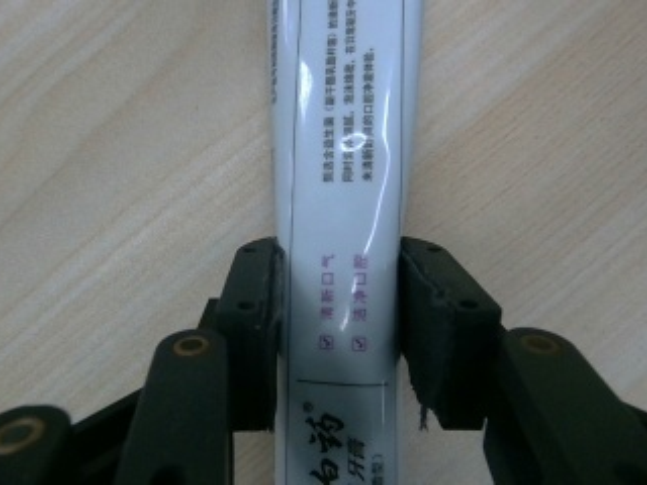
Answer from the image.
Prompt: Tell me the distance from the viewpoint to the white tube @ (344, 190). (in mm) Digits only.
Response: 91

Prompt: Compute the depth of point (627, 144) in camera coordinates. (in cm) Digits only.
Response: 12

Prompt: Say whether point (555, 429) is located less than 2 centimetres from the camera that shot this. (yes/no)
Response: No

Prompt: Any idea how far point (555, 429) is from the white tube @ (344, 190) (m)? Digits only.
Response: 0.05

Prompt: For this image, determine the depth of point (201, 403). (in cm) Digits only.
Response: 6

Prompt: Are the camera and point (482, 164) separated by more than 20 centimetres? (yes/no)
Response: No

